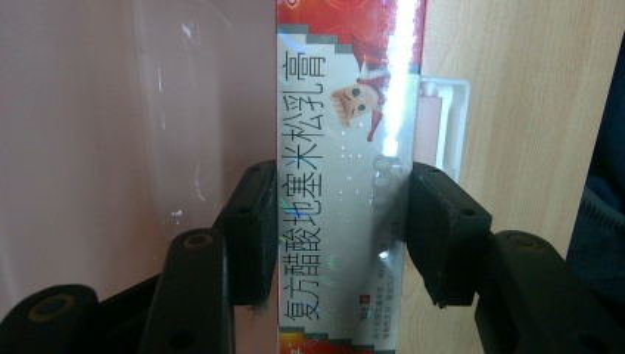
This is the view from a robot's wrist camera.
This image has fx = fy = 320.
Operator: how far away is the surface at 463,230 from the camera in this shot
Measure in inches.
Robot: 2.8
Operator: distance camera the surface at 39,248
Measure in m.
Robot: 0.142
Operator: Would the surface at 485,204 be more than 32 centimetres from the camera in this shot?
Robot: Nope.
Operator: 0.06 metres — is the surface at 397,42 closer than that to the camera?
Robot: Nope.
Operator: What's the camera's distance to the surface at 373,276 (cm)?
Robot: 9.7
